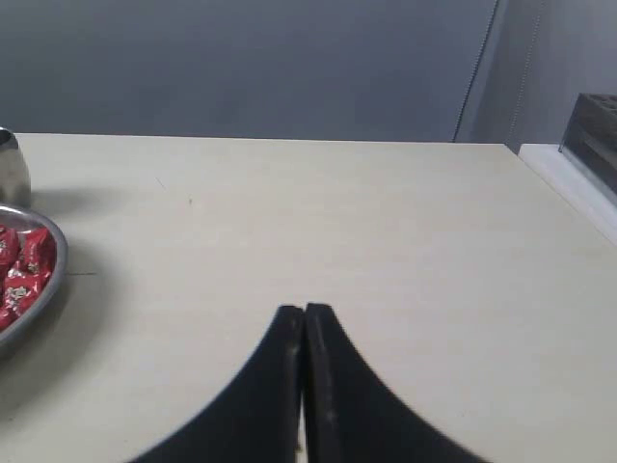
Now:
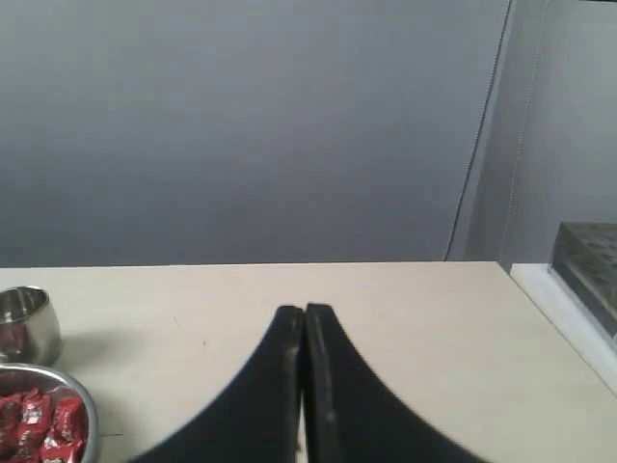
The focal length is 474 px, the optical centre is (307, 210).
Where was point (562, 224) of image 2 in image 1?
[581, 95]
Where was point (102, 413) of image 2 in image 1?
[75, 254]
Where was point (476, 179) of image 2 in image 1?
[487, 72]
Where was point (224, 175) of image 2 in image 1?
[214, 54]
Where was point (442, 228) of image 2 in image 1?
[446, 126]
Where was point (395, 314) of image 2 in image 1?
[396, 185]
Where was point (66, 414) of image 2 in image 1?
[32, 246]
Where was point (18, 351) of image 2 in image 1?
out of view
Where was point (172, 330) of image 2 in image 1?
[154, 189]
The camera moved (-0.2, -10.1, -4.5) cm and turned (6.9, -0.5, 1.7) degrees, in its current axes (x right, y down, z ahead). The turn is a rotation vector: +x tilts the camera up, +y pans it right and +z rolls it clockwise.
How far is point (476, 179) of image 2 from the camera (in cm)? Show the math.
Same point in image 1: (487, 72)
Lens distortion: small
Without the rotation = (487, 72) rotated by (-6.9, 0.5, -1.7) degrees = (483, 127)
Parallax in y = 127 - 179 = -52 px
Pixels from centre = 127 - 210 = -83 px
Depth = (focal length * move down - pixels from centre * move ahead) / parallax = (474 * (-10.1) - (-83) * (-4.5)) / (-52) = (-4787.4 - 373.5) / (-52) = -5160.9 / (-52) = 99.2 cm
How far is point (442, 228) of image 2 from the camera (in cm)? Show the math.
Same point in image 1: (446, 126)
Lens distortion: small
Without the rotation = (446, 126) rotated by (-6.9, 0.5, -1.7) degrees = (447, 180)
Parallax in y = 180 - 228 = -48 px
Pixels from centre = 180 - 210 = -30 px
Depth = (focal length * move down - pixels from centre * move ahead) / parallax = (474 * (-10.1) - (-30) * (-4.5)) / (-48) = (-4787.4 - 135) / (-48) = -4922.4 / (-48) = 102.5 cm
